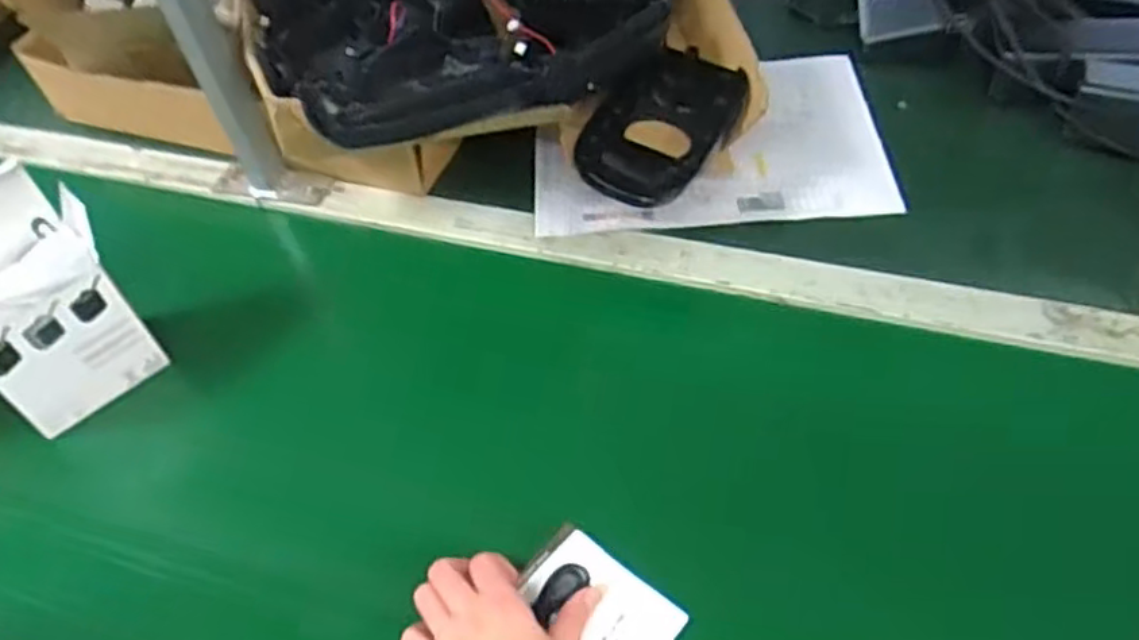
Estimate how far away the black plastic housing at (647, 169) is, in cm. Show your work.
Opposite edges: (717, 65), (599, 192)
True span: about 13.4 cm
Apparent span = sqrt((717 - 599)^2 + (192 - 65)^2) = 173 px
Focal length: about 850 px
Depth = focal length * true span / apparent span = 850 * 13.4 / 173 = 65.8 cm
